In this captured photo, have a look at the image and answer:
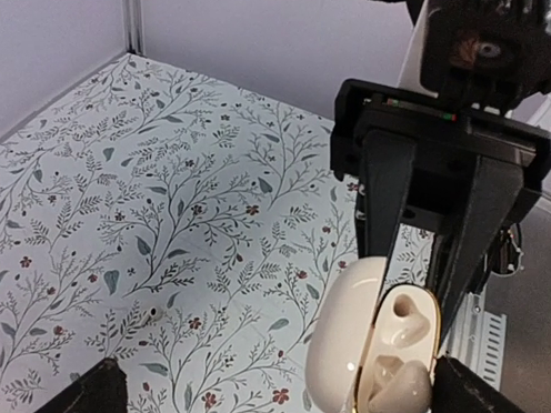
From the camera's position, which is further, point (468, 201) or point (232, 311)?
point (232, 311)

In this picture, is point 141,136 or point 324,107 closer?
point 141,136

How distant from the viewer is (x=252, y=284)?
1.459ft

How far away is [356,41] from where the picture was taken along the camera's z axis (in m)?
0.609

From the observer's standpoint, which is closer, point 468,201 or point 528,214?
point 468,201

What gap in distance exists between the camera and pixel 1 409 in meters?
0.294

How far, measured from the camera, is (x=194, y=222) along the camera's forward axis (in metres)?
0.492

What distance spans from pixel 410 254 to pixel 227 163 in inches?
11.83

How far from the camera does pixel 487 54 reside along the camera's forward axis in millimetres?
84

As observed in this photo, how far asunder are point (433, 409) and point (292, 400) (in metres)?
0.306

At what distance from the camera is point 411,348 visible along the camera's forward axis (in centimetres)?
11.0

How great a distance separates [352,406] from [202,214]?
0.423m

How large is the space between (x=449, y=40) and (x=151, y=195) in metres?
0.480

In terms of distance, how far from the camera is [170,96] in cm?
66.8

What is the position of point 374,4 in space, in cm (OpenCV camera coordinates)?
(16.5, -33.2, 55.1)

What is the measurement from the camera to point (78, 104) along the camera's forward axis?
62.1 cm

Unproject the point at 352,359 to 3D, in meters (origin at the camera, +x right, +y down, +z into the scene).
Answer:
(0.020, 0.040, 0.093)

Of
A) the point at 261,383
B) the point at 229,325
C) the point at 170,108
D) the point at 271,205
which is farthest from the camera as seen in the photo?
the point at 170,108

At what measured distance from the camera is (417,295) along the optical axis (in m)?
0.122

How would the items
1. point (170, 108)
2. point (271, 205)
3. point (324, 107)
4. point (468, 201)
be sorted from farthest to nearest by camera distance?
point (324, 107)
point (170, 108)
point (271, 205)
point (468, 201)

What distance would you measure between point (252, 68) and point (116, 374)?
72.0 centimetres

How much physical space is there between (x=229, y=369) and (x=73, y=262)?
23.2 cm

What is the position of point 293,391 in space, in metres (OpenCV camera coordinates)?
(0.019, 0.195, 0.368)
